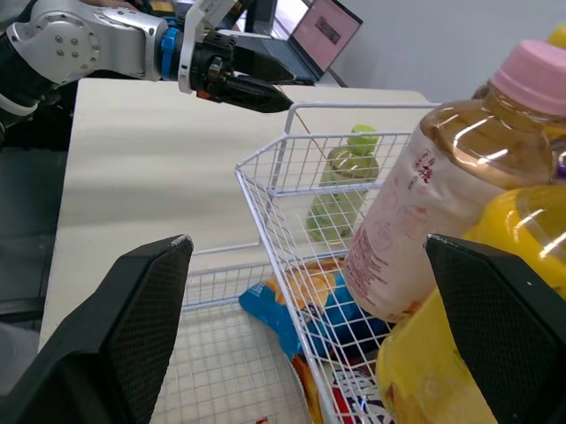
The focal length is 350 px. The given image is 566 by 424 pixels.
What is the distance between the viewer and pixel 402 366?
0.568 feet

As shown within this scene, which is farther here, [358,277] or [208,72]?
[208,72]

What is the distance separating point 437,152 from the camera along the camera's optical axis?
0.159 metres

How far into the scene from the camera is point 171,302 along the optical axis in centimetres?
8.5

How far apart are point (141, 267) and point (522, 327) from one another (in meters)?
0.076

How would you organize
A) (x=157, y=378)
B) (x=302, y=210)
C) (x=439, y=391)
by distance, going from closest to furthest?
1. (x=157, y=378)
2. (x=439, y=391)
3. (x=302, y=210)

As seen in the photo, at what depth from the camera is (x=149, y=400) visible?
0.072m

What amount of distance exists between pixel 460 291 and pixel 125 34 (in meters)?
0.357

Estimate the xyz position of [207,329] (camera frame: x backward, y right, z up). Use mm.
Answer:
(-345, -75, -115)

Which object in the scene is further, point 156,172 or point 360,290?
point 156,172

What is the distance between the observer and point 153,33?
1.078 feet

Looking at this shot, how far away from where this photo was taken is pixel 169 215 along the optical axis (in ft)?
1.441

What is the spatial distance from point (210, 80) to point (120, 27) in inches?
3.60

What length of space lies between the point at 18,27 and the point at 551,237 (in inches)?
16.21

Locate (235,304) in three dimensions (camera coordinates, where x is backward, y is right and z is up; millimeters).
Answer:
(-369, -50, -97)

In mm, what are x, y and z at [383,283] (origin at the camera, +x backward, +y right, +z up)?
(-211, 62, -43)

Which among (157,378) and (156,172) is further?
(156,172)

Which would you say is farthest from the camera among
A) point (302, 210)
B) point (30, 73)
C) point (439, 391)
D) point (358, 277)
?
point (302, 210)

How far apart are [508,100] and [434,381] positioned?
0.125 m

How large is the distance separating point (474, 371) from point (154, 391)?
73 mm

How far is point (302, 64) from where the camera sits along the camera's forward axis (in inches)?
48.02

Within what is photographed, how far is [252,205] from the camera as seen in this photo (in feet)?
0.771

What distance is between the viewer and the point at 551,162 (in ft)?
0.497
